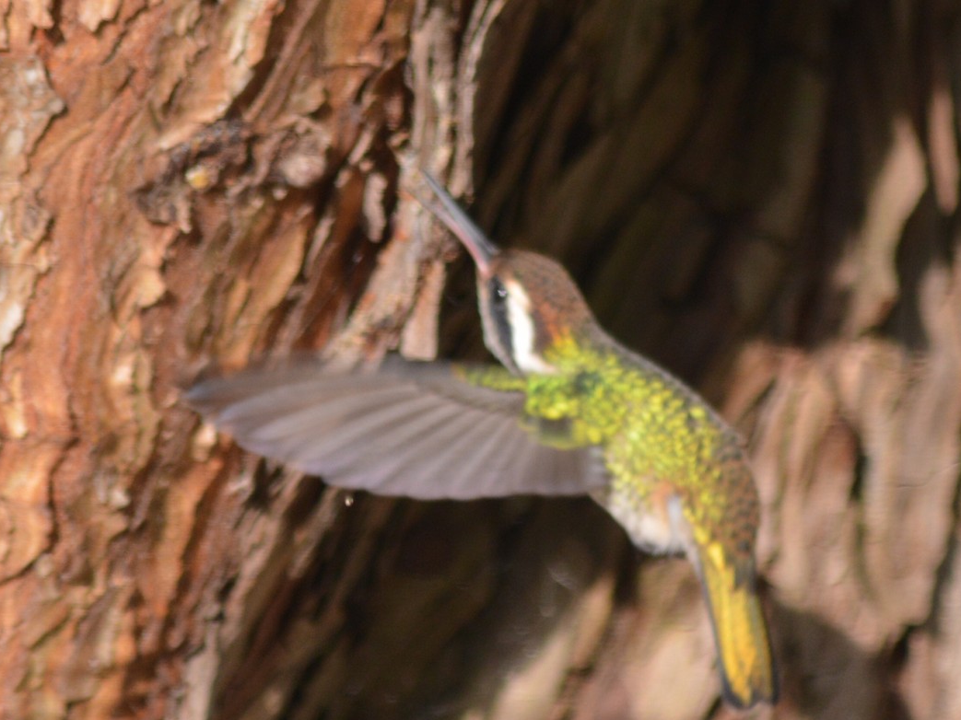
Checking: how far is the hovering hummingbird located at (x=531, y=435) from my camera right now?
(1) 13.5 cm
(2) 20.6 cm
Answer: 2
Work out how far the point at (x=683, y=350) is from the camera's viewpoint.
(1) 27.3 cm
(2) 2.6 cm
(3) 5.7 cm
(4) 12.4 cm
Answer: 1
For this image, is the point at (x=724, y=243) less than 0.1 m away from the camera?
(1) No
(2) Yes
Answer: 1
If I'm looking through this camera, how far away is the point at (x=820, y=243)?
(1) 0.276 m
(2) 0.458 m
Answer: 1
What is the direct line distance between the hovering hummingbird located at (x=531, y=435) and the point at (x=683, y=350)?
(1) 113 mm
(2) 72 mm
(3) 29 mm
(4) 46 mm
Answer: 2
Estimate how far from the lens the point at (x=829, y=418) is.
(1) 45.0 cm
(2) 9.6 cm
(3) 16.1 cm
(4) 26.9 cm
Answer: 4
